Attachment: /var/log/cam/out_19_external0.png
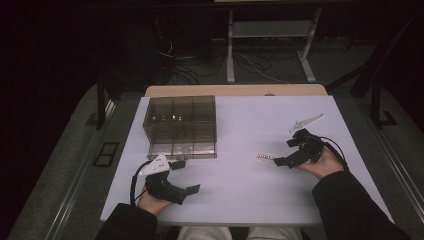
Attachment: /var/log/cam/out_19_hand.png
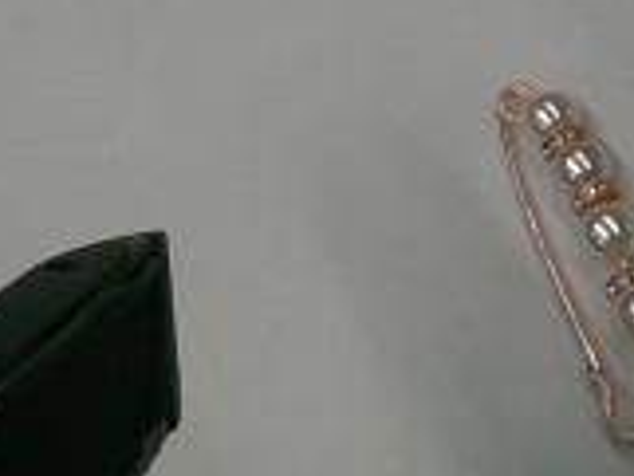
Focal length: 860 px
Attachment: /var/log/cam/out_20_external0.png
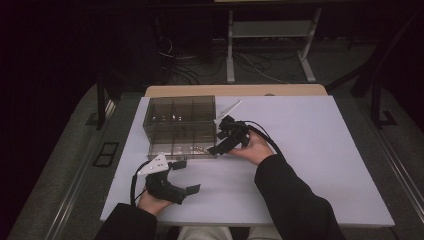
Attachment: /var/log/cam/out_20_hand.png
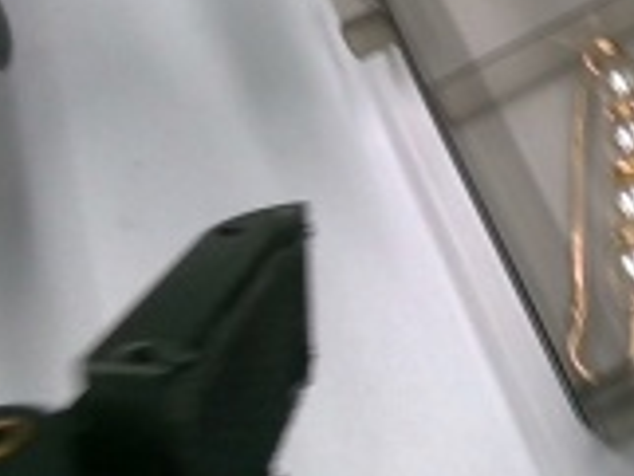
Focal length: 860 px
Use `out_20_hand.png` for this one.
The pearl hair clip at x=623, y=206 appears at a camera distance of 18 cm.
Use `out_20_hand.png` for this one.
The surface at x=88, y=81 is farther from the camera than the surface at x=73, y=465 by 17 cm.
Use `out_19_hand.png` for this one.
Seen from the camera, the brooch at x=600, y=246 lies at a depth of 16 cm.
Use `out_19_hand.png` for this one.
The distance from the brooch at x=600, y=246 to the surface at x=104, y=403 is 11 cm.
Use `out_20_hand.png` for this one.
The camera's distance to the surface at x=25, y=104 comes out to 25 cm.
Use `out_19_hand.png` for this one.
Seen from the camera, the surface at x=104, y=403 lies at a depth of 7 cm.
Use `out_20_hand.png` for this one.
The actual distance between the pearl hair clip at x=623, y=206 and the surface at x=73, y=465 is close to 14 cm.
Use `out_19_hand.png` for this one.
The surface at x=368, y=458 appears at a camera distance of 16 cm.
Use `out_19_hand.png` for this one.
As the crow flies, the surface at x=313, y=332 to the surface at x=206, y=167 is 5 cm.
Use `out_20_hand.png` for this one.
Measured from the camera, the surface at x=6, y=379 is 22 cm away.
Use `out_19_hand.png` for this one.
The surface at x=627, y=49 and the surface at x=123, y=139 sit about 12 cm from each other.
